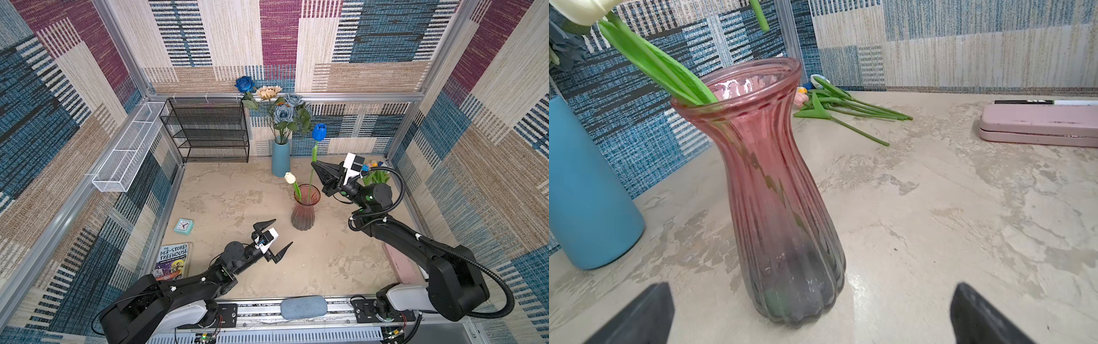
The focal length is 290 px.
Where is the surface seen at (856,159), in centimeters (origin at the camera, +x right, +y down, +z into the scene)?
(5.5, -2.2, 49.5)

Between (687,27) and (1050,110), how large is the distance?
2.292 ft

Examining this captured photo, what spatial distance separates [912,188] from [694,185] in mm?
387

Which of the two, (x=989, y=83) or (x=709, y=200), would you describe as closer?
(x=709, y=200)

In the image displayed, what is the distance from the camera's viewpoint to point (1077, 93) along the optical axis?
560mm

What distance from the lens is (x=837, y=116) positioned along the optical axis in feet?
2.14

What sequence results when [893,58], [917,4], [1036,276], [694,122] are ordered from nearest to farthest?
[694,122], [1036,276], [917,4], [893,58]

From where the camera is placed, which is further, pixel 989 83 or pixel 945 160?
pixel 989 83

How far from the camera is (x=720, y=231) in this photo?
1.384ft

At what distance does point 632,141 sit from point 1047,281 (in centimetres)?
66.5

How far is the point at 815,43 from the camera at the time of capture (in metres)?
0.81

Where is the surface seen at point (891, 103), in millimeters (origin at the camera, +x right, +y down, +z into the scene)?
(152, -147, 647)

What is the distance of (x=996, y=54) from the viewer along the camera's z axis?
1.938 ft

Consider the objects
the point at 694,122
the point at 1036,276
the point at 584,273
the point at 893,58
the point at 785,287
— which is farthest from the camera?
the point at 893,58

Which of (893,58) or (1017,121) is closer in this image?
(1017,121)

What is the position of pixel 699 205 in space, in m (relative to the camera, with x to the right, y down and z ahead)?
(-0.208, 0.050, 0.481)

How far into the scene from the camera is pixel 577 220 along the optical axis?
367mm

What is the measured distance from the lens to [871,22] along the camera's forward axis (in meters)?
0.69

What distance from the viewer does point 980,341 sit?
91 millimetres

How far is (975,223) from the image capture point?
1.127 feet

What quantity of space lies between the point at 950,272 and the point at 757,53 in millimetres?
689

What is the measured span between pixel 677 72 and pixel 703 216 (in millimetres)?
321

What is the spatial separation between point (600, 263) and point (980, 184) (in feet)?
1.72
